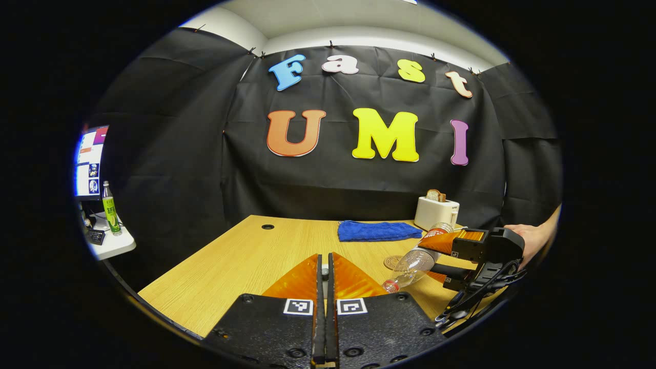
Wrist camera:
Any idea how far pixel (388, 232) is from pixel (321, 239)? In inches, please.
9 inches.
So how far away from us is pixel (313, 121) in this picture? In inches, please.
28 inches.
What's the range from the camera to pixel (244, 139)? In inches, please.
28 inches.
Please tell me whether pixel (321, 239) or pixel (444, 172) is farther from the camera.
Pixel (444, 172).
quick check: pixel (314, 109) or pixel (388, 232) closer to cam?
Pixel (388, 232).
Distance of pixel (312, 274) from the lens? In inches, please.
4 inches.
